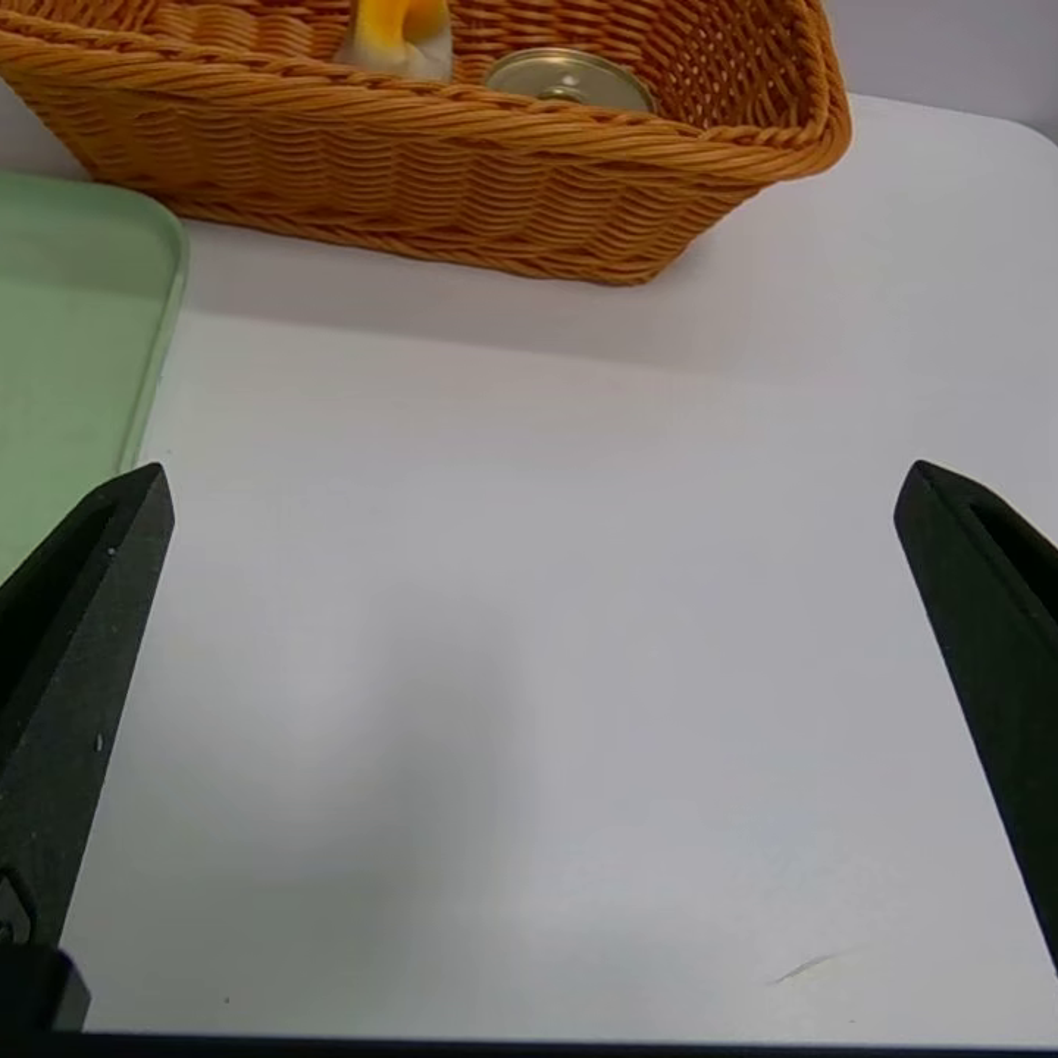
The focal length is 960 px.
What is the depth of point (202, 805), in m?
0.24
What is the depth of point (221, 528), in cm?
29.3
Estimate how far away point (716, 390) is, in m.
0.36
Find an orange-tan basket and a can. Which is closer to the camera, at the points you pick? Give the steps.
Orange-tan basket: pixel (196, 97), depth ≈ 27.8 cm
Can: pixel (567, 75), depth ≈ 36.4 cm
Compare the depths: 27.8 < 36.4
Closer: orange-tan basket
